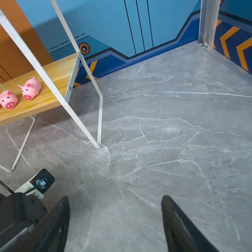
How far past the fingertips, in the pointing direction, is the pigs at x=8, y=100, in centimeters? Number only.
21.6

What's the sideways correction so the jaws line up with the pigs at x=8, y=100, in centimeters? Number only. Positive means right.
-21.4

